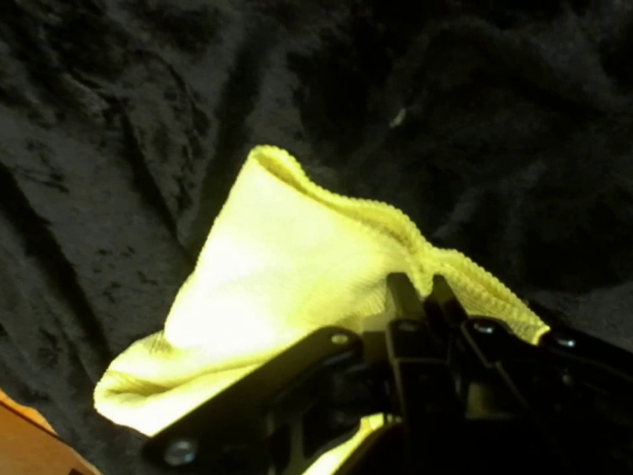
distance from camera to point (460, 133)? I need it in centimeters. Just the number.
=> 13.9
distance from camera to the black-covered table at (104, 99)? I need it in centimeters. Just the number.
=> 15.5
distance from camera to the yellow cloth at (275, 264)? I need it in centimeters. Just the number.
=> 16.2
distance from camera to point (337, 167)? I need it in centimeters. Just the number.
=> 14.5
